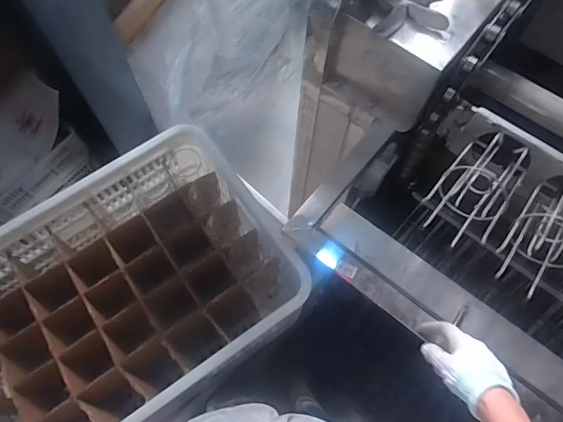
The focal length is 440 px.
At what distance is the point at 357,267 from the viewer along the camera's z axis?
28.70 inches

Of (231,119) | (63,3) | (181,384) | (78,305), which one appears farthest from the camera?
(231,119)

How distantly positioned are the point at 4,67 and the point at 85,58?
1.777ft

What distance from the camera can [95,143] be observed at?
1.544 metres

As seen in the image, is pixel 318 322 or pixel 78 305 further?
pixel 318 322

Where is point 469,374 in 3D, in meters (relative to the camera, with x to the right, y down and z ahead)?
(0.229, 0.201, 0.563)

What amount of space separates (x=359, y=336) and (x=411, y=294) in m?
0.862

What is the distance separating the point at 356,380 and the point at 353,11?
47.11 inches

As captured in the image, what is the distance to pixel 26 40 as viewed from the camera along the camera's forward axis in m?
1.487

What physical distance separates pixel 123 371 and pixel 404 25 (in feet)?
2.376

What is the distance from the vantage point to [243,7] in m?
1.864

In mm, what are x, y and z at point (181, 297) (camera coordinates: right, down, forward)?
(-186, 159, 801)

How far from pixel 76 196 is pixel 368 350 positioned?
1.088 metres

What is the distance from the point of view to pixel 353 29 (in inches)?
29.77

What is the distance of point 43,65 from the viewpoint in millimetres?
1520

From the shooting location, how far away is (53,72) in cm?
151.6

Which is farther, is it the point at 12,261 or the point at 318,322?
the point at 318,322

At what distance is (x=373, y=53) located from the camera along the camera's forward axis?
0.736 m

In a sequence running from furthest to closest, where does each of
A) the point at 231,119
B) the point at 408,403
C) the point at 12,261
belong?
the point at 231,119 > the point at 408,403 > the point at 12,261

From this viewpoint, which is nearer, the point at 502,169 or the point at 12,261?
the point at 502,169

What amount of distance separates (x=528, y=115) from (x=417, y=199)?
0.330 meters

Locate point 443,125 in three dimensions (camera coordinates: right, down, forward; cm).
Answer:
(26.7, -14.3, 75.0)

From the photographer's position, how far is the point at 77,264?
2.624 feet
